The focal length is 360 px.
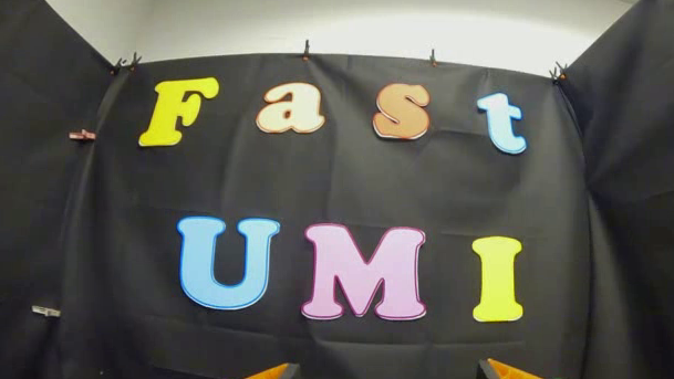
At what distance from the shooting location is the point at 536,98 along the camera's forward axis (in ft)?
4.07

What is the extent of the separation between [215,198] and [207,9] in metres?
1.49

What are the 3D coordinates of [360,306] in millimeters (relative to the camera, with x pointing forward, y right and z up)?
(965, 58, -376)

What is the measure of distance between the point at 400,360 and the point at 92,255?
3.451ft

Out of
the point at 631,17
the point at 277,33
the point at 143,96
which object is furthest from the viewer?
the point at 277,33

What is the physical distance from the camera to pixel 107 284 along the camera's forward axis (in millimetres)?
969

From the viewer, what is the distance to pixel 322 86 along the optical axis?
1284mm

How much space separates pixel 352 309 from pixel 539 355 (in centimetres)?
60.1

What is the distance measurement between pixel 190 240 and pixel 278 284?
31.6 cm

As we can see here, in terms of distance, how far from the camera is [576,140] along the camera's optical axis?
1138 mm

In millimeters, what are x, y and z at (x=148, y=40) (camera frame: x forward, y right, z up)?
(1740, -1131, 1005)

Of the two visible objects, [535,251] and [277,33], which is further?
[277,33]

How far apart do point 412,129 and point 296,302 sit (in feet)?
2.43

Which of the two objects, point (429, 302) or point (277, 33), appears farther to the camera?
point (277, 33)

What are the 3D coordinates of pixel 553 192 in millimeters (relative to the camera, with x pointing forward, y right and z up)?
(1071, 729, -2)

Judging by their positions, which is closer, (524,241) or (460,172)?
(524,241)

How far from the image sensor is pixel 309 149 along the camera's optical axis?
46.18 inches

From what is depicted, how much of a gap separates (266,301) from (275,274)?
0.09m

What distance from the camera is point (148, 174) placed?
44.56 inches

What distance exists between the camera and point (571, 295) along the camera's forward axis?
0.92 m

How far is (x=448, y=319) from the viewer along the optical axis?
940 mm

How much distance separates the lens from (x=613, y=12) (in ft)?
5.44

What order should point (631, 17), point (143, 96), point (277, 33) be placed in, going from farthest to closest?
point (277, 33)
point (143, 96)
point (631, 17)
